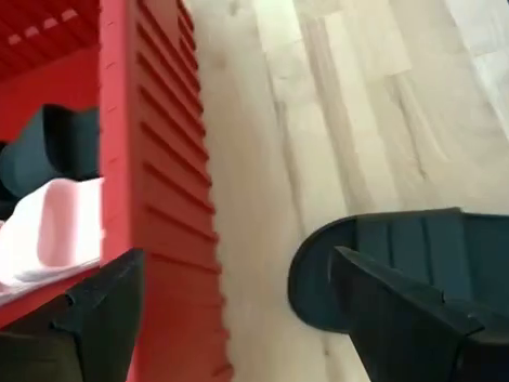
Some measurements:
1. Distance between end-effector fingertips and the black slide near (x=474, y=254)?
9.9 in
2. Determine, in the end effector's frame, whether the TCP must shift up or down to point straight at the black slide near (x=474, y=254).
down
